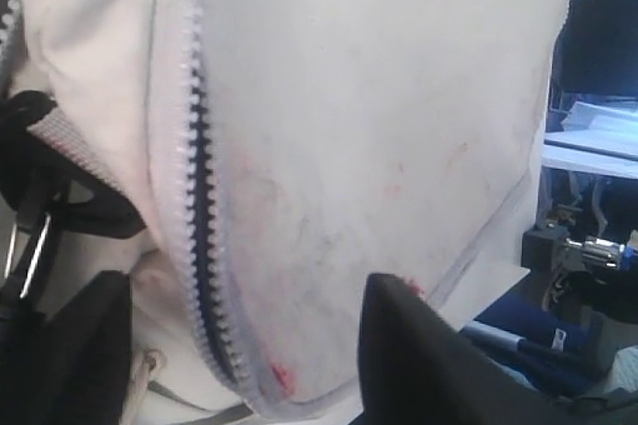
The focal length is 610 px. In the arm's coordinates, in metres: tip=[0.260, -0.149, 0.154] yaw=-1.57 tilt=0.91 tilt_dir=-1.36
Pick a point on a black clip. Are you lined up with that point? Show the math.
Black clip: at (61, 169)
Where the gripper would land, going straight down: (194, 287)
Error right in the picture ≈ -0.010 m
Error up in the picture ≈ 0.023 m
Picture right, in the arm's axes = (cos(yaw), sin(yaw)) = (cos(-1.57), sin(-1.57)) = (0.001, -1.000)
Picture up, in the arm's axes = (-sin(yaw), cos(yaw)) = (1.000, 0.001)
Move = error right * picture right + error up * picture up = -0.010 * (0.001, -1.000) + 0.023 * (1.000, 0.001) = (0.023, 0.010) m
Goal = tip + move = (0.260, -0.149) + (0.023, 0.010) = (0.283, -0.139) m
Distance to move = sqrt(0.023^2 + 0.010^2) = 0.025 m
Lined up (within 0.02 m)? 0.025 >= 0.02, so no
